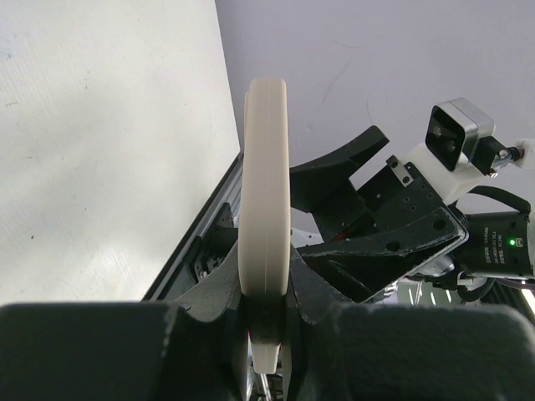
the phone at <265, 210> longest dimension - 11 cm
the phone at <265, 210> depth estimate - 8 cm
